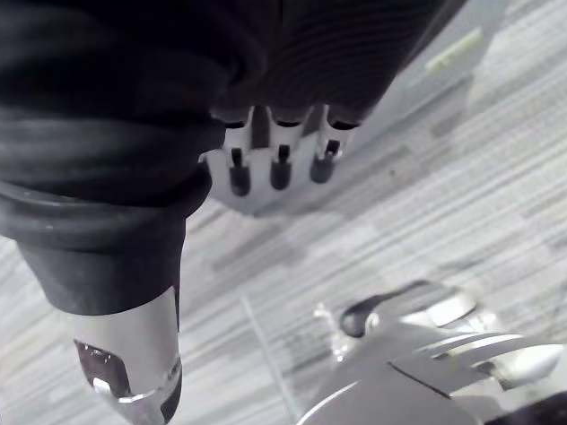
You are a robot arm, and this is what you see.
point (399,383) or point (166,51) farther away:
point (399,383)
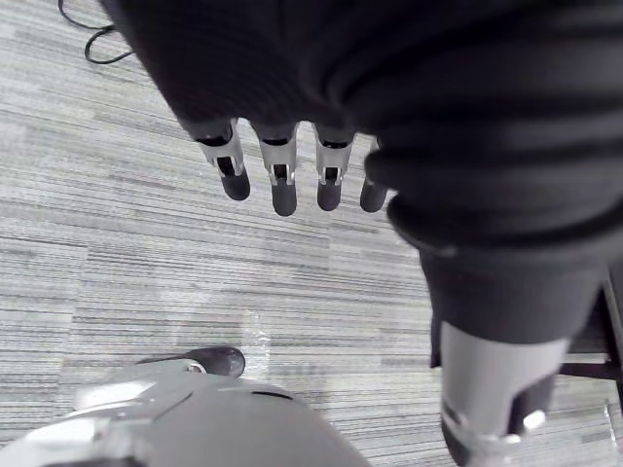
point (226,408) or point (543,348) farther away:
point (226,408)
